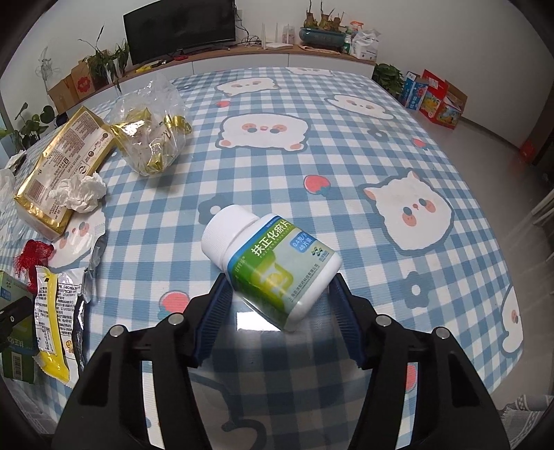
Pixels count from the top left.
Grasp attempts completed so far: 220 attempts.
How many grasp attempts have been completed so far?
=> 220 attempts
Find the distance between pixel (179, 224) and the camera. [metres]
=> 0.151m
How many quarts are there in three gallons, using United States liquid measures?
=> There are 12 quarts in three United States gallons.
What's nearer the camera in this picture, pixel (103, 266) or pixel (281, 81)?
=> Pixel (103, 266)
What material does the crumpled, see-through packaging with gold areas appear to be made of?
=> Thin plastic film
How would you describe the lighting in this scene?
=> Soft, fairly even indoor lighting
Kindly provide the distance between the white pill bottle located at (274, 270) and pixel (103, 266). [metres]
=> 0.147m
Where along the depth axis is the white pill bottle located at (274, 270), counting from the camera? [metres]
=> 0.089m
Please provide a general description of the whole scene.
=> A white bottle with a green and blue label lies on its side on a table covered with a blue and white checked cloth decorated with cat faces, with black gripper fingers in the foreground. Assorted packaging and wrappers lie along the left side of the table. In the background there are a dark screen, several plants and some boxes.
